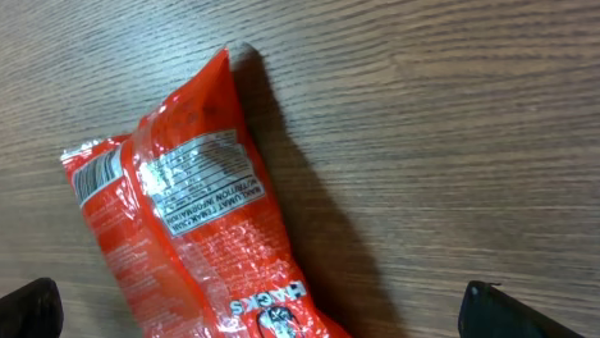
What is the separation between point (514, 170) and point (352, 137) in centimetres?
5.4

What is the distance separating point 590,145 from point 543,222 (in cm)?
2.7

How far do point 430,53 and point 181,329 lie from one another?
0.145 metres

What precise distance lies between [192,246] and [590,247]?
133 millimetres

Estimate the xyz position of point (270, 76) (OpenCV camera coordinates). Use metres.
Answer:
(-0.012, -0.038, 0.167)

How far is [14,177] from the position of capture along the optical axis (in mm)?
258

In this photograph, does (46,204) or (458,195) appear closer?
(458,195)

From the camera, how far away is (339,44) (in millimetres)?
153

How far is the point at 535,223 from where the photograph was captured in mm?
142

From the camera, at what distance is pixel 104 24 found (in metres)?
0.197

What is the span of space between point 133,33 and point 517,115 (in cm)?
16.6

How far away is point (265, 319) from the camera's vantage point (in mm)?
158

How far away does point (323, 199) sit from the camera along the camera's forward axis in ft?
0.560

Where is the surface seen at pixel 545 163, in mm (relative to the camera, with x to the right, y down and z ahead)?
(76, -2, 137)

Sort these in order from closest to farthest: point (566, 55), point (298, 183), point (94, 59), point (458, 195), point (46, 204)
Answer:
point (566, 55) → point (458, 195) → point (298, 183) → point (94, 59) → point (46, 204)

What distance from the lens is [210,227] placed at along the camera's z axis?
6.06 inches

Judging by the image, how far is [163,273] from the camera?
16.7 centimetres

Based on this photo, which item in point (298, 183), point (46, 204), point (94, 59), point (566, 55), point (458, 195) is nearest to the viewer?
point (566, 55)

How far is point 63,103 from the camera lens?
8.77 inches

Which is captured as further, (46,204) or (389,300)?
(46,204)

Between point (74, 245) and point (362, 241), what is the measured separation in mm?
182

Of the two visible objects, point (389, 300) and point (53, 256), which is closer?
point (389, 300)

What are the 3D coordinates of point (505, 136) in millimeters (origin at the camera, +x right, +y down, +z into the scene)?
(66, -11, 139)
